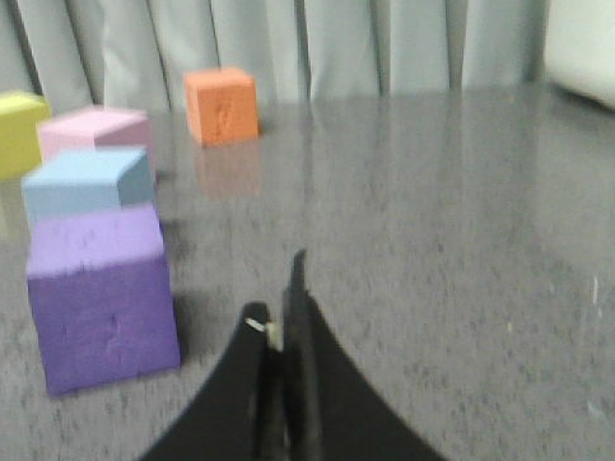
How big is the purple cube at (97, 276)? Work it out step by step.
Actual size ≈ 8.1 cm
Edges: (85, 215), (118, 379)
Apparent size = √((118 − 85)² + (379 − 215)²) = 167 px
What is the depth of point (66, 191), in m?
0.366
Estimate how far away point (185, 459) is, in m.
0.068
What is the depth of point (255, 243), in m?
0.409
